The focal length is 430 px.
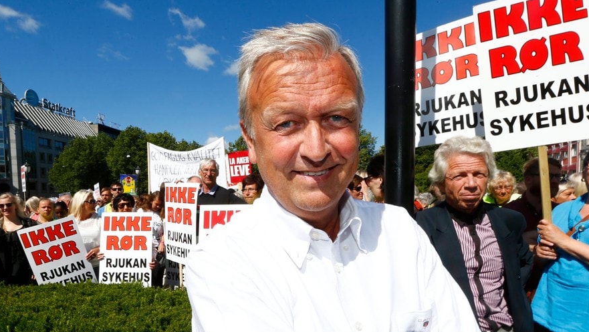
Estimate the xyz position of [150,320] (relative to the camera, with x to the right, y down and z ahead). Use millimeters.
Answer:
(-1052, 1124, 2983)

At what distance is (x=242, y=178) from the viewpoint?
12.3 m

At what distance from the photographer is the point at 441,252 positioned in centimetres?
306

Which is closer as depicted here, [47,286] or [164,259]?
[47,286]

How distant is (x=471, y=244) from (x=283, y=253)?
7.52ft

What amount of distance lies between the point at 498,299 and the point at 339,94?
246cm

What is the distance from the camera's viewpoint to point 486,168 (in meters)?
3.18

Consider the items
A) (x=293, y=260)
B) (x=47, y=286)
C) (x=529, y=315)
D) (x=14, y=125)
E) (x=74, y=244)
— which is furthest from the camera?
(x=14, y=125)

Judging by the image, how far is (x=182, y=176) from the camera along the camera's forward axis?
10990mm

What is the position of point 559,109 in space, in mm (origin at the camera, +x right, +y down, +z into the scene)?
(1893, -404, 3296)

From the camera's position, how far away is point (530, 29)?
334 centimetres

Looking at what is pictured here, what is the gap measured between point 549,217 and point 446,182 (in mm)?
788

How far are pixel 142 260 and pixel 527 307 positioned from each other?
180 inches

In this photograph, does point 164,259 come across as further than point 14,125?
No

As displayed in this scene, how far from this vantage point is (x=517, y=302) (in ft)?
10.1

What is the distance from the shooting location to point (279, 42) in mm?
1334

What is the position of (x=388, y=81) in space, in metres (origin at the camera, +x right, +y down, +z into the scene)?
(0.53, -0.48, 2.51)

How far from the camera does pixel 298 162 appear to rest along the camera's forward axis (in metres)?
1.31

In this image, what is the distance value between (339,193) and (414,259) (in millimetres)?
358

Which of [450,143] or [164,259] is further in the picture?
[164,259]

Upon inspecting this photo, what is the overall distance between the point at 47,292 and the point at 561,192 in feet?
21.1

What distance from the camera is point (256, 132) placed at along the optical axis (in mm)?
1364

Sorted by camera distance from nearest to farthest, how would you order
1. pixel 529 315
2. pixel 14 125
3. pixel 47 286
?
pixel 529 315
pixel 47 286
pixel 14 125
